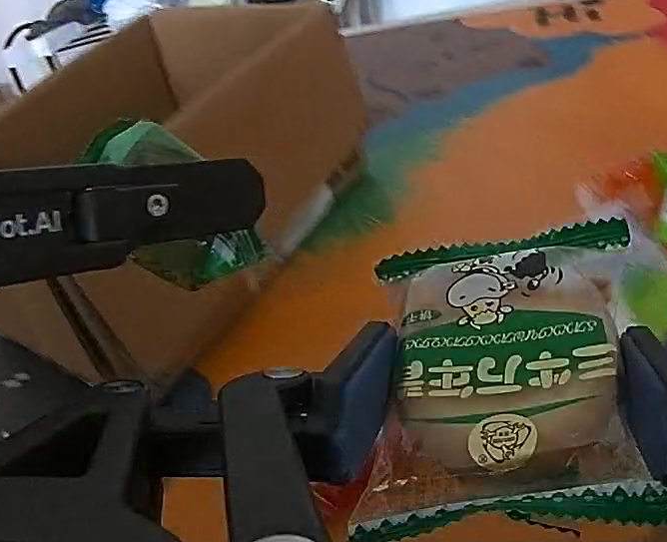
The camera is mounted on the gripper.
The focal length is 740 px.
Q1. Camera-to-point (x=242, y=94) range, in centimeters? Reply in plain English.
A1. Point (x=242, y=94) sits about 32 centimeters away.

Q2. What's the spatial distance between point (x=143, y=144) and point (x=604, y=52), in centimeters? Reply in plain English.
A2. Estimated: 38 centimeters.

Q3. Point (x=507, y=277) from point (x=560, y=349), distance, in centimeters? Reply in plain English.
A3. ~2 centimeters

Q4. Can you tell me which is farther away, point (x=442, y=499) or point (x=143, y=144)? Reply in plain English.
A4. It's point (x=143, y=144).

